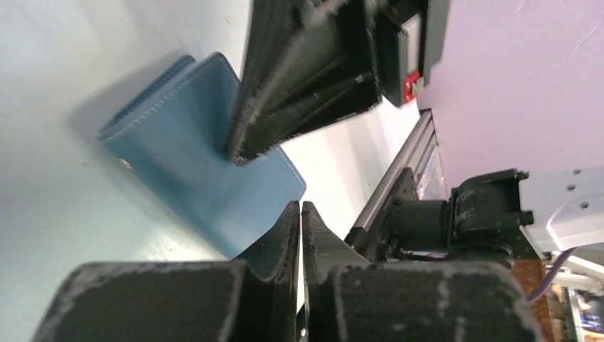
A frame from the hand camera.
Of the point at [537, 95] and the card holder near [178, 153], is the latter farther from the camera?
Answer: nope
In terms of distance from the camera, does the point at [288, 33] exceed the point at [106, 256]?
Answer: nope
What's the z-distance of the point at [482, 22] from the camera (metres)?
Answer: 0.500 m
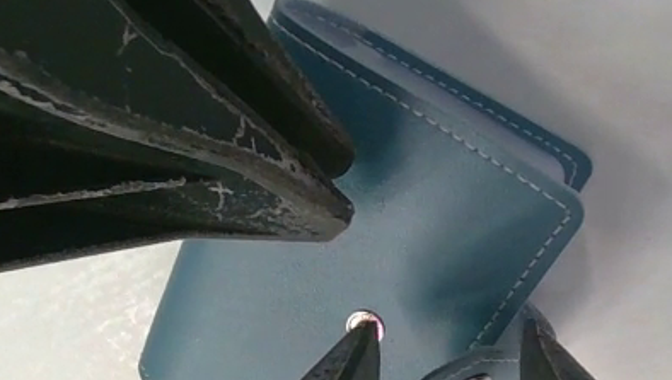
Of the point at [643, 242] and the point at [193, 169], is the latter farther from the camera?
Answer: nope
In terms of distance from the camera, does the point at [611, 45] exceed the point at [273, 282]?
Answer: nope
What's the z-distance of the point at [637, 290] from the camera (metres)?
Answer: 0.167 m
